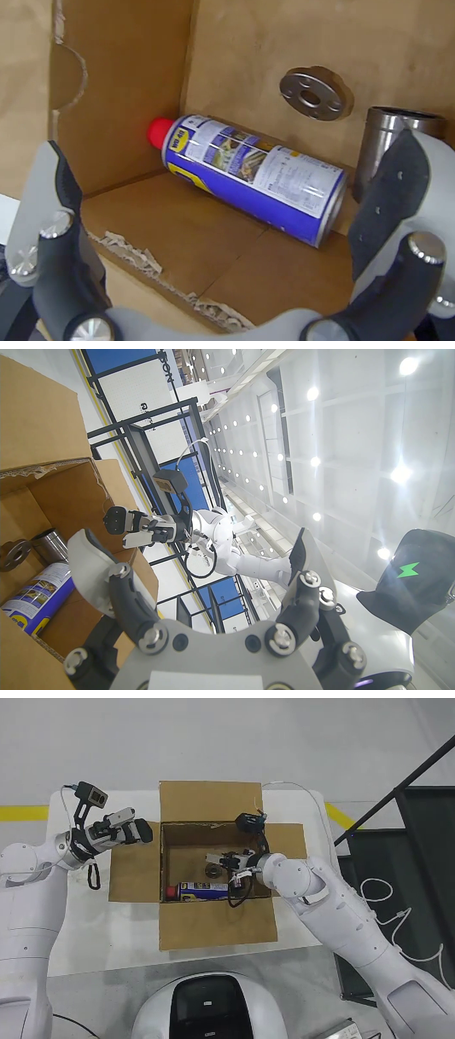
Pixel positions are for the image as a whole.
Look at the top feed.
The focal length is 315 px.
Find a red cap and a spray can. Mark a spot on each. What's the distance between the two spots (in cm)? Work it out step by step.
Red cap: at (158, 129), depth ≈ 32.9 cm
Spray can: at (254, 179), depth ≈ 25.0 cm
Gap in the image plane ≈ 10.1 cm
Depth gap = 32.9 - 25.0 = 7.9 cm
Distance = √(gap in the image plane² + depth gap²) = √(10.1² + 7.9²) = 12.8 cm
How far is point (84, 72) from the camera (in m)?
0.259
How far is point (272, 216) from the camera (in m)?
0.248
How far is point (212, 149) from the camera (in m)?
0.274
